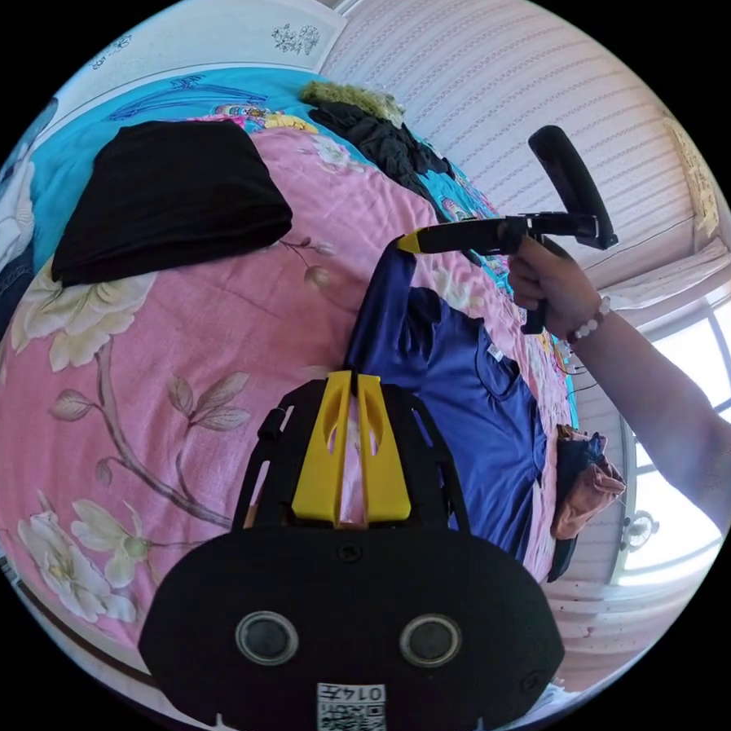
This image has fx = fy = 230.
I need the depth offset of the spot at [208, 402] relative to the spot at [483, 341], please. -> -259 mm
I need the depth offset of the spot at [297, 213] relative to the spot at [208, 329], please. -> 77 mm
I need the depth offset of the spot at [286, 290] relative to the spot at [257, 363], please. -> 33 mm
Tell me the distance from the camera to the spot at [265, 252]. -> 215 mm
